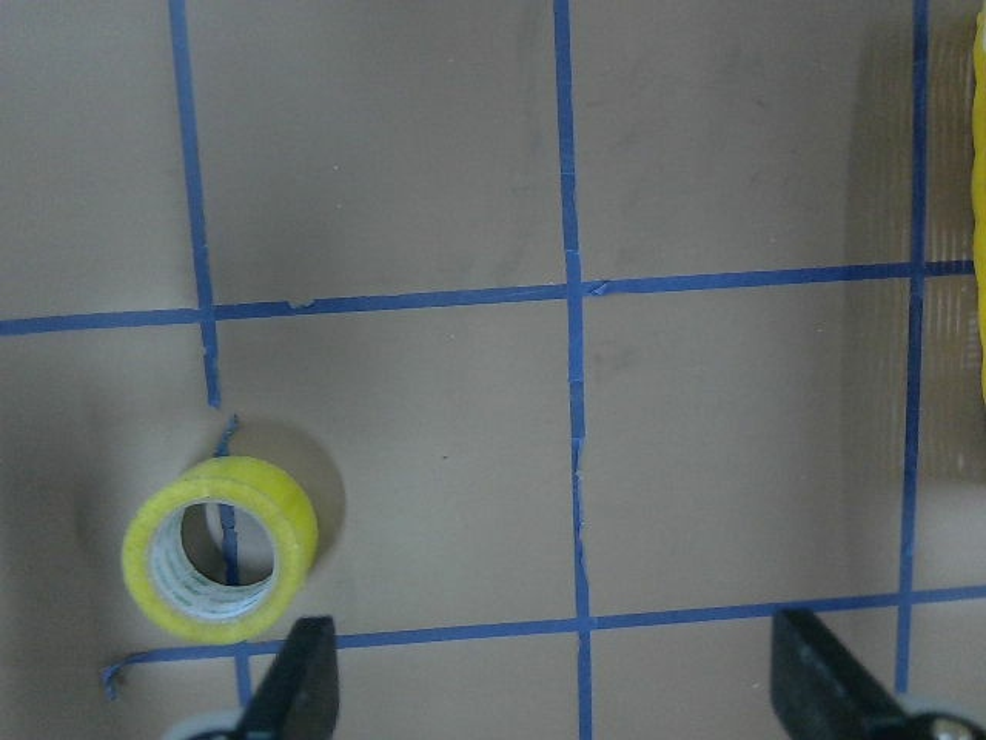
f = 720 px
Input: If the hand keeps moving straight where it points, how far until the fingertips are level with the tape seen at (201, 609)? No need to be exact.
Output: Approximately 29 centimetres
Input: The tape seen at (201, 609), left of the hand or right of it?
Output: Left
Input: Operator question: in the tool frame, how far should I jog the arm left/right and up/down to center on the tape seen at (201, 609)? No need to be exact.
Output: Left by 20 centimetres, down by 13 centimetres
